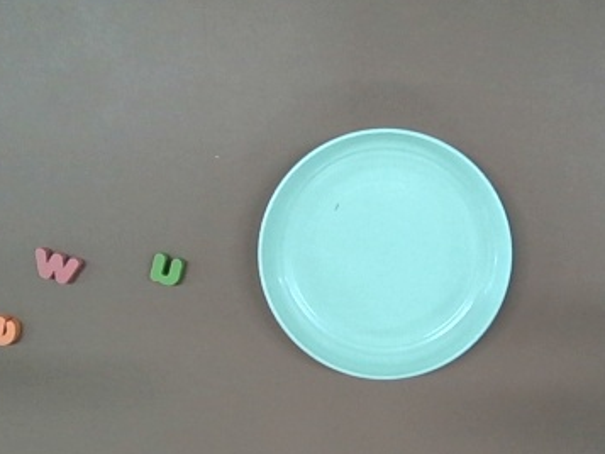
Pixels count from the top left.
Input: Can I get the width of the blue plate? Measure in centimetres.
Output: That'd be about 19.8 cm.
